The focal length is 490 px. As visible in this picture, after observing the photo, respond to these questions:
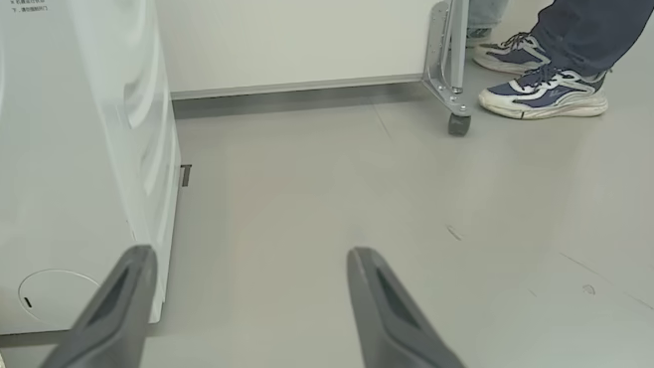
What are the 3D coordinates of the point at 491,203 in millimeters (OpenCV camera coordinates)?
(266, 33, 875)

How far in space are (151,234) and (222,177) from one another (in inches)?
13.55

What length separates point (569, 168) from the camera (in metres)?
0.967

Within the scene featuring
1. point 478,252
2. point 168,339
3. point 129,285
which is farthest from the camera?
point 478,252

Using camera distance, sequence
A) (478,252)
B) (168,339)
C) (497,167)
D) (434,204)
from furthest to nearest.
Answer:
(497,167)
(434,204)
(478,252)
(168,339)

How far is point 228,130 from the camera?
1.059 m

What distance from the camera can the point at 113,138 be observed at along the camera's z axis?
1.448 ft

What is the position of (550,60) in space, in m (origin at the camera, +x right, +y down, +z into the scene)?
(0.501, -0.282, 1.247)

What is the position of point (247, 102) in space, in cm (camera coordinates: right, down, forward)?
(-19.0, -19.7, 118.3)

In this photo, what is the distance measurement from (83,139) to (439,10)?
33.45 inches

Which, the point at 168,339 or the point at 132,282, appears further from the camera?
the point at 168,339

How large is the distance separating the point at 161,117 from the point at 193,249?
20.9 centimetres

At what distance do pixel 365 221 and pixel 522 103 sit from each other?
51.6 centimetres

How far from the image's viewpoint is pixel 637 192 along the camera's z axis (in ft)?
2.994

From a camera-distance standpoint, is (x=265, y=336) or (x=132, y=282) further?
(x=265, y=336)

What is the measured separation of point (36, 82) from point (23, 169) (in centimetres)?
9.3

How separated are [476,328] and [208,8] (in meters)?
0.740

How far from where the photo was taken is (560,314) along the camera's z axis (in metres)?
0.677

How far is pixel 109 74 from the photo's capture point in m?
0.441

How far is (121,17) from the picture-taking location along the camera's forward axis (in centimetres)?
51.6

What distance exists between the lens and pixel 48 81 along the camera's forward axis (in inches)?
15.09

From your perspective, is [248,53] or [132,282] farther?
[248,53]

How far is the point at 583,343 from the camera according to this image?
2.096ft
